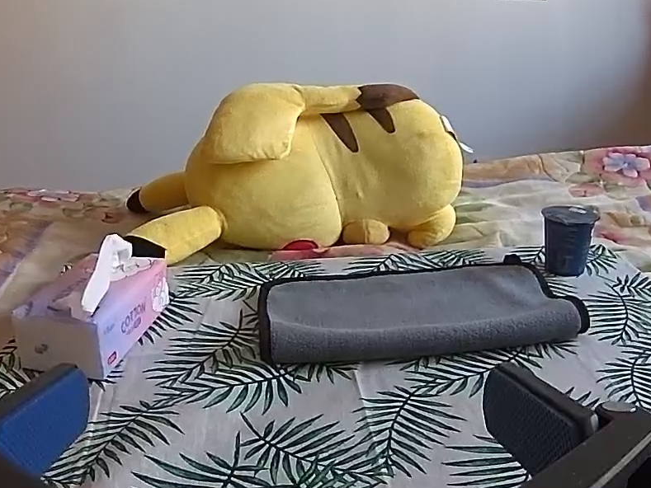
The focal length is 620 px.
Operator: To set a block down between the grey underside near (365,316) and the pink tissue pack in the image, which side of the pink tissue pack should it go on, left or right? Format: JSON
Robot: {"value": "right"}
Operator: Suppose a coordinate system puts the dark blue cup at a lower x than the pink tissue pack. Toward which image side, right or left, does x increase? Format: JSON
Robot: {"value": "left"}
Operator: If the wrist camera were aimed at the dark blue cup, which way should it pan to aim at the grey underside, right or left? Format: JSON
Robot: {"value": "left"}
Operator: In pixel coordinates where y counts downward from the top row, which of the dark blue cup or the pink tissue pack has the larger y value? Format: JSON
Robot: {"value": "the pink tissue pack"}
